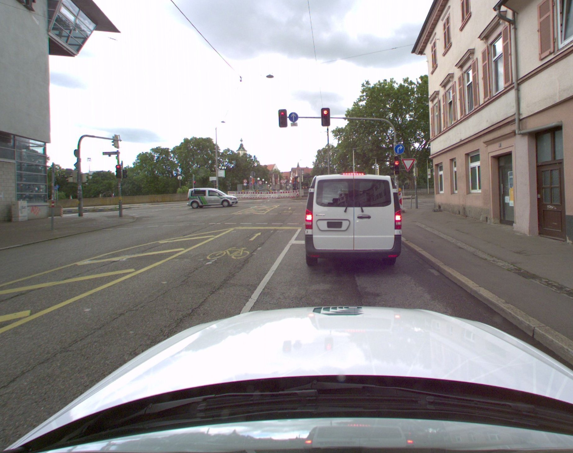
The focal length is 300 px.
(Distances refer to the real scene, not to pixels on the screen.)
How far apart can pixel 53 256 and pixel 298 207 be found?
63.3 ft

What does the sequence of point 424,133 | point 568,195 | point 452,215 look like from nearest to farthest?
point 568,195, point 452,215, point 424,133

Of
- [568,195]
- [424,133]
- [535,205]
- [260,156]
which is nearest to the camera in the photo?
[568,195]

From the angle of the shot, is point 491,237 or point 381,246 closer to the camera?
point 381,246

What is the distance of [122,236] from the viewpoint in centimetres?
1247

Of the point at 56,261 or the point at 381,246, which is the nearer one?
the point at 381,246

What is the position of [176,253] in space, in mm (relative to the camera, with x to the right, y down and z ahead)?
(-2723, 636, 8397)

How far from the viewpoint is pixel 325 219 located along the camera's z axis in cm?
524

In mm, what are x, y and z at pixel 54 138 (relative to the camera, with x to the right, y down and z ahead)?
(-15212, -5944, 22291)

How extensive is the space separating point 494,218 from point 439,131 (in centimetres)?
658

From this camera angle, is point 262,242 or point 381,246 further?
point 262,242

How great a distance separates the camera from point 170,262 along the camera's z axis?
7.43 meters

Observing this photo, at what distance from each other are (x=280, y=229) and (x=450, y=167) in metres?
8.91

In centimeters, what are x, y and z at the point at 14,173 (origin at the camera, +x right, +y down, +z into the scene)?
(-1600, -333, 2063)

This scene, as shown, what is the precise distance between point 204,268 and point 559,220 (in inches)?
354

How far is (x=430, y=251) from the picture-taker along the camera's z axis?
7028 mm

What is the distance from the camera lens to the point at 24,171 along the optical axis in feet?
46.4

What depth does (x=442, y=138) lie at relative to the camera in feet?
47.3

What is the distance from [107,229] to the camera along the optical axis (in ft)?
51.9

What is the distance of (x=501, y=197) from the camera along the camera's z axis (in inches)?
397

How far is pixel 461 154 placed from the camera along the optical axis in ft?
40.3

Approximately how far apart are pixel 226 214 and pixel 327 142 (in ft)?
88.8

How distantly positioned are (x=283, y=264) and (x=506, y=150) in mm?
8147
